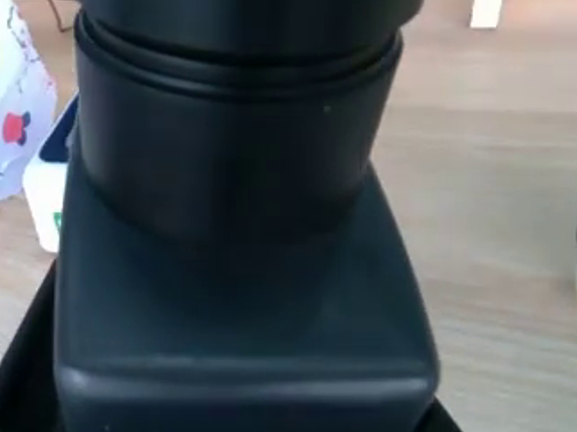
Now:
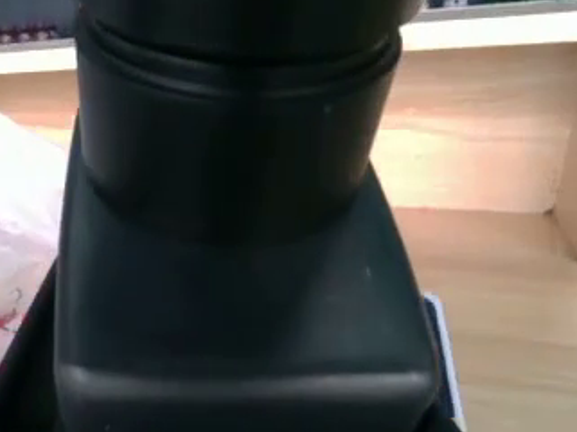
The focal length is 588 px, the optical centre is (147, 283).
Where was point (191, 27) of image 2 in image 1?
on the gripper
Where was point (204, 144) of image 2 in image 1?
on the gripper
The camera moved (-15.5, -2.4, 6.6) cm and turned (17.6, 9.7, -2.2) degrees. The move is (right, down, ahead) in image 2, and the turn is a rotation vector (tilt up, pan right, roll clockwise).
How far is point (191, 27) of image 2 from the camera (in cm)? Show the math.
Match in image 1: it moves with the camera, so can't triangulate
Depth ≈ 5.2 cm
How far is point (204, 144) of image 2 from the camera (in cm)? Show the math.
Match in image 1: it moves with the camera, so can't triangulate
Depth ≈ 5.8 cm
